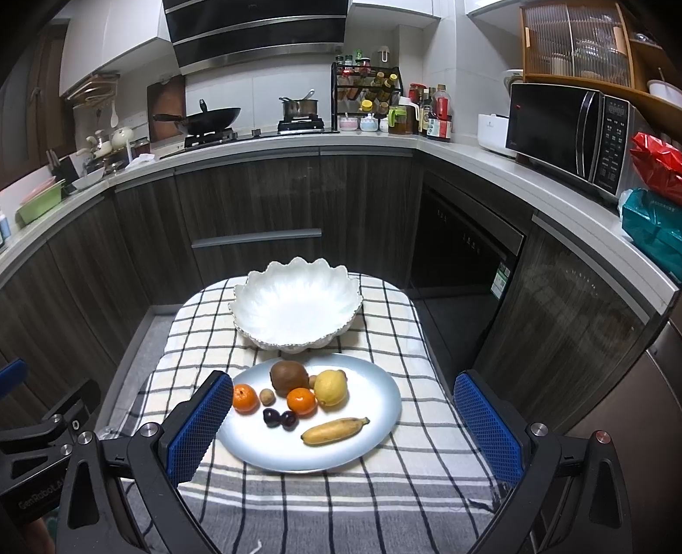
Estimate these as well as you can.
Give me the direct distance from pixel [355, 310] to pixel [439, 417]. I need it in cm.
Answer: 26.0
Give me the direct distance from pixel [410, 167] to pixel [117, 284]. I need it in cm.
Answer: 139.3
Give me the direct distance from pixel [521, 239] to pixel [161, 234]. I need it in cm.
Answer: 130.9
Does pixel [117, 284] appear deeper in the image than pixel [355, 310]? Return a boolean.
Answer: true
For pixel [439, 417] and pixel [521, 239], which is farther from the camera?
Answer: pixel [521, 239]
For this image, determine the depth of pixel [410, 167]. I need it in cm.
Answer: 98.3
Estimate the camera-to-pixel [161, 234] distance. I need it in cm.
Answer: 100.8
